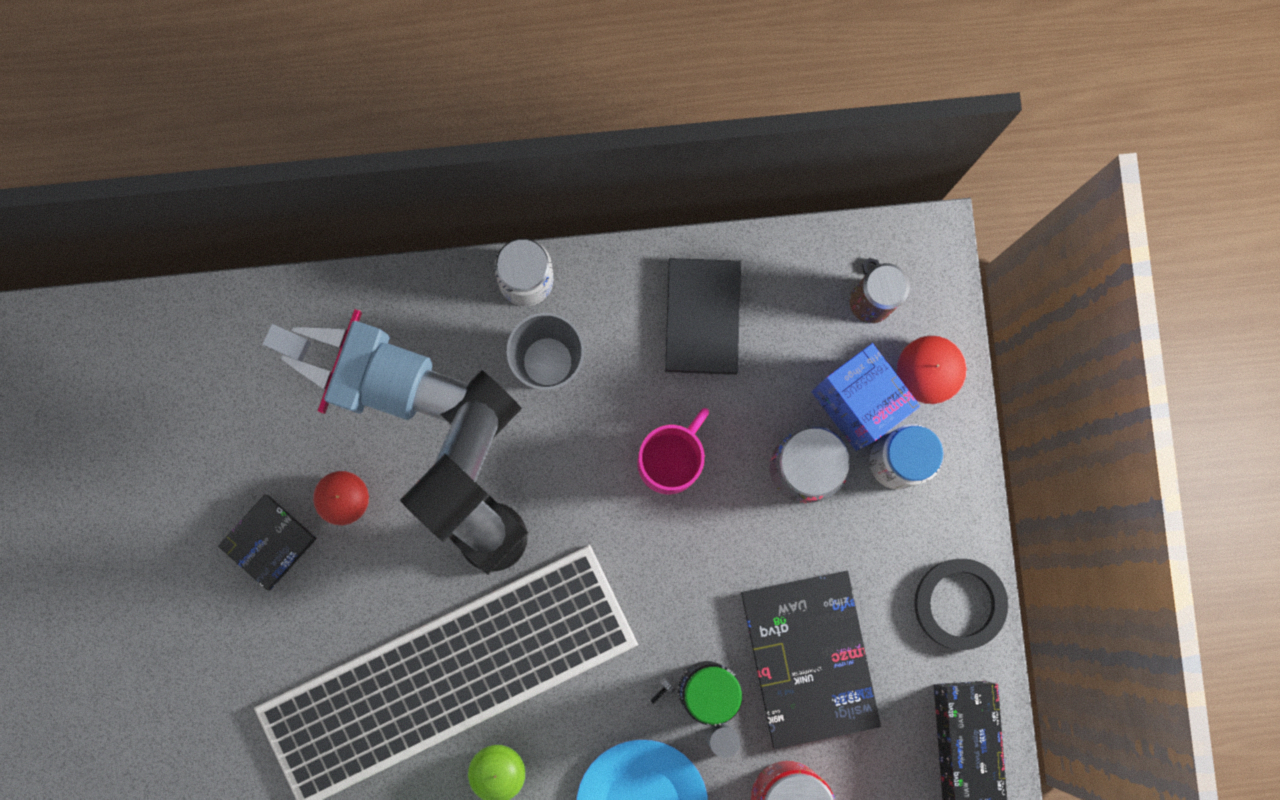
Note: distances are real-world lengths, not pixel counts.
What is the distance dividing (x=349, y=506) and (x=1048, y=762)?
1.24 m

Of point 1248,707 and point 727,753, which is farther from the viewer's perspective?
point 1248,707

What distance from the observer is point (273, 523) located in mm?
2372

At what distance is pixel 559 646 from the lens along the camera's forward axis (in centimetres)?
238.2

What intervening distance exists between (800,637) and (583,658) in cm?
25.5

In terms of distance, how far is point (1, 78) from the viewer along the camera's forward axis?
313.2 cm

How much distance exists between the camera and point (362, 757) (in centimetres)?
236.2

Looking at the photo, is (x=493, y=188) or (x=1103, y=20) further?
(x=1103, y=20)

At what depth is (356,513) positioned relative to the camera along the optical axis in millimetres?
2360

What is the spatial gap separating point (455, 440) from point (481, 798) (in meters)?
0.47

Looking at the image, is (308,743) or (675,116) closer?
(308,743)

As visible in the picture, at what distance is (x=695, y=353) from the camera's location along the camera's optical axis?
7.907 feet

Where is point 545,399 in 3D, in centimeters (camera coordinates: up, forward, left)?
(0.1, 242.3, 11.2)

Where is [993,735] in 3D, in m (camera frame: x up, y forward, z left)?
(-0.381, 2.311, -0.401)

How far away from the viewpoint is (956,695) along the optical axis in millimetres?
2315

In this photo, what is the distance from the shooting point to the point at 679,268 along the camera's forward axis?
241.9cm

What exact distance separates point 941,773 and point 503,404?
68.9 cm
